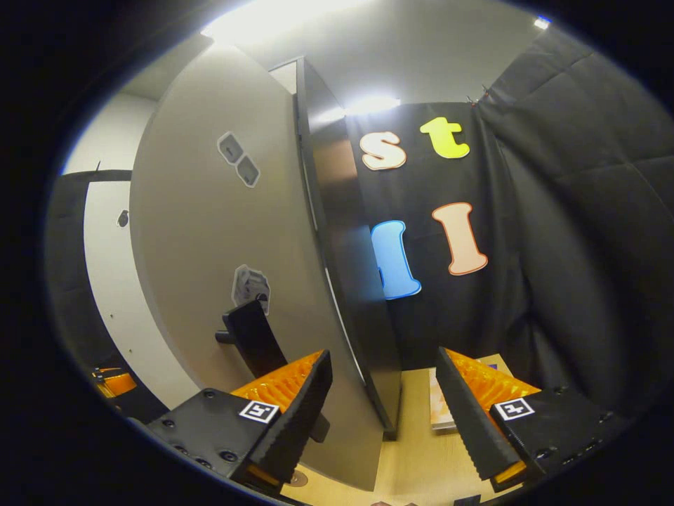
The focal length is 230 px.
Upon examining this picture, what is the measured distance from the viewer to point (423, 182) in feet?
2.683

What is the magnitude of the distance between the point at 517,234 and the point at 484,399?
934 millimetres

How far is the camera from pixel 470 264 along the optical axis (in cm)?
76.7

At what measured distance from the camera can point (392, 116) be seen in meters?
0.876

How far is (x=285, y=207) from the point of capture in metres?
0.249

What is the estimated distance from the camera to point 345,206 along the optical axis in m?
0.425

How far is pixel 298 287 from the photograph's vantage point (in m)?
0.241

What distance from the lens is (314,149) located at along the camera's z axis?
1.017ft

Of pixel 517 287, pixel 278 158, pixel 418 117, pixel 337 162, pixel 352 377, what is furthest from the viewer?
pixel 418 117

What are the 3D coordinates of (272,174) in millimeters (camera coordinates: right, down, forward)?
(-76, -97, 231)

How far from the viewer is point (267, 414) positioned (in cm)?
6.4

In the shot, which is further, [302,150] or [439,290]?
[439,290]

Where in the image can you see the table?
[415,450]

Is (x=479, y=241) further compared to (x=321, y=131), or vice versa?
(x=479, y=241)

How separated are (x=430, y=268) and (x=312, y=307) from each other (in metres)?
0.656

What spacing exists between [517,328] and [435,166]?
2.906 ft

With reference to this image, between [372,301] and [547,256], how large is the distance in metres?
0.655

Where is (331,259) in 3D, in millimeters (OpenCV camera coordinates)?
(-8, 10, 313)
